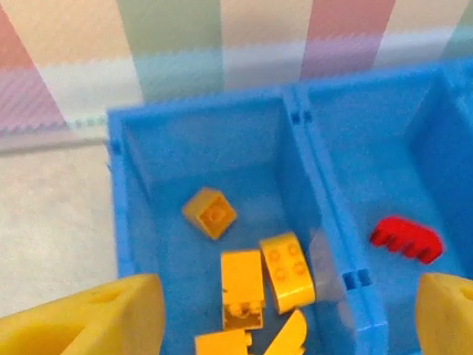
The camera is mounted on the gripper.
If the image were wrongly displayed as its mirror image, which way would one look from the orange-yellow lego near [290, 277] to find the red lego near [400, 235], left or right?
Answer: Left
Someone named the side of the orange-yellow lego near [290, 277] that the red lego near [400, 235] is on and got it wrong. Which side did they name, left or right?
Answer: Left
